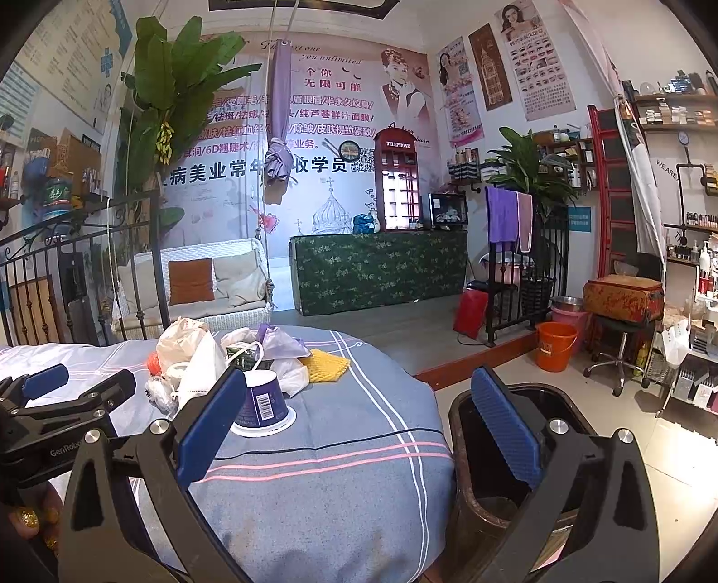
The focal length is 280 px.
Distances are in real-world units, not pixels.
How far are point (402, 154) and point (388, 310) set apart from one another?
1796 millimetres

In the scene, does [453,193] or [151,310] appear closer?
[151,310]

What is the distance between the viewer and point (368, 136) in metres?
2.839

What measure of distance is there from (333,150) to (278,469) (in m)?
3.030

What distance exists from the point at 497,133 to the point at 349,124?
63.26 inches

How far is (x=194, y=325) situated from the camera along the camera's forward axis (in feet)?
1.153

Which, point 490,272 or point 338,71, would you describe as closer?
point 490,272

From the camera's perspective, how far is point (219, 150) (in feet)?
7.601

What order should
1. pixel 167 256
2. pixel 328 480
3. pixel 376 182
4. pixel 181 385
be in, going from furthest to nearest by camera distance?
pixel 376 182 > pixel 167 256 > pixel 181 385 > pixel 328 480

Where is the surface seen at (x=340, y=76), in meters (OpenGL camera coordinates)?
(-0.217, 2.534, -2.582)

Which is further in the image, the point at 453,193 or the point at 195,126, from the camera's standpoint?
the point at 453,193

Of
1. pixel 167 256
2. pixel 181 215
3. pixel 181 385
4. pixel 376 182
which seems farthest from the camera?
pixel 376 182

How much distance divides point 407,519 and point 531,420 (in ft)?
0.629

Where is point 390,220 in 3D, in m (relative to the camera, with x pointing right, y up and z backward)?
(0.348, 0.780, -3.003)

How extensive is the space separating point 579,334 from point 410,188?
233.7cm

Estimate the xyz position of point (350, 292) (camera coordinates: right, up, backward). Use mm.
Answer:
(-75, -6, -2586)

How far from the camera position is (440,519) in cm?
20.5

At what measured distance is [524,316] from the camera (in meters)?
1.741

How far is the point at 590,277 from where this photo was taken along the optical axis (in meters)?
1.645

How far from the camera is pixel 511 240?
1498 mm

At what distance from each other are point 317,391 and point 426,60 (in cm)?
439.4

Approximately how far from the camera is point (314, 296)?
2.496 metres

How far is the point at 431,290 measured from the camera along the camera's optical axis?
2.859 meters
